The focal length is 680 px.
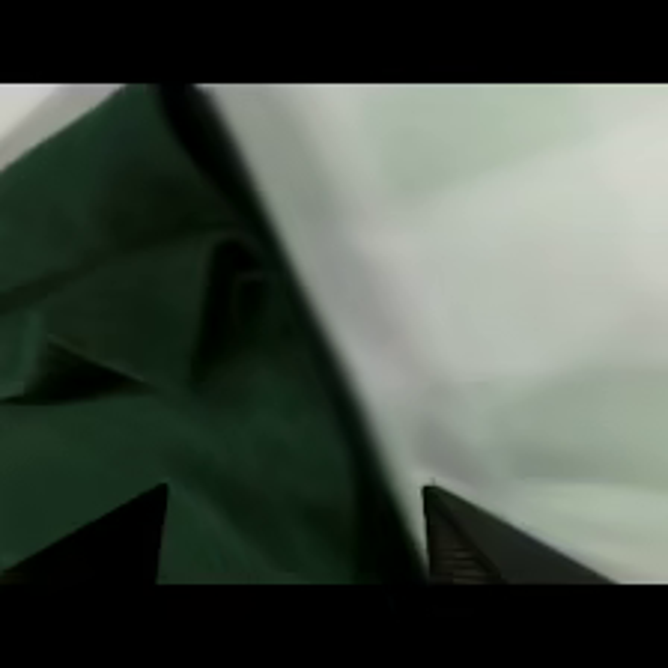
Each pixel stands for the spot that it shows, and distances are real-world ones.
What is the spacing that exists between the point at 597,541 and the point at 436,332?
6.3cm

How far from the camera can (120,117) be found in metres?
0.17

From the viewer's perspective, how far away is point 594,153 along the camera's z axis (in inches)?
4.87

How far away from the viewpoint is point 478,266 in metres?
0.15

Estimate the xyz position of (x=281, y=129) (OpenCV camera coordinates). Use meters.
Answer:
(-0.002, -0.056, 0.157)

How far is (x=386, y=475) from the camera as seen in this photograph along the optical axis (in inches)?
7.65

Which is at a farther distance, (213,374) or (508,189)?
(213,374)

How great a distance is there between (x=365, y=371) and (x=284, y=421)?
0.03m

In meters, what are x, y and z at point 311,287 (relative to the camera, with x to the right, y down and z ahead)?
(0.006, -0.021, 0.176)

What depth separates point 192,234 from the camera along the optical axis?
180 millimetres

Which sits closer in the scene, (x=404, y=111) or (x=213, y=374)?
(x=404, y=111)

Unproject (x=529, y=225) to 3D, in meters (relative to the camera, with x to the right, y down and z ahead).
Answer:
(0.048, -0.029, 0.137)

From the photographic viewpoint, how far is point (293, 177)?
16.2 cm

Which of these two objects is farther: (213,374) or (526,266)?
(213,374)

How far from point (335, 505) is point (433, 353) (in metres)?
0.06

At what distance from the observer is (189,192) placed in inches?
6.86

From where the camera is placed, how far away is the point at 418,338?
0.539 feet

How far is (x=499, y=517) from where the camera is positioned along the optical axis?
179 mm

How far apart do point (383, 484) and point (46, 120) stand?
14.4 cm

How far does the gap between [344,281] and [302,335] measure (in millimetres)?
22

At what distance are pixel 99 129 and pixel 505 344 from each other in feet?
0.37
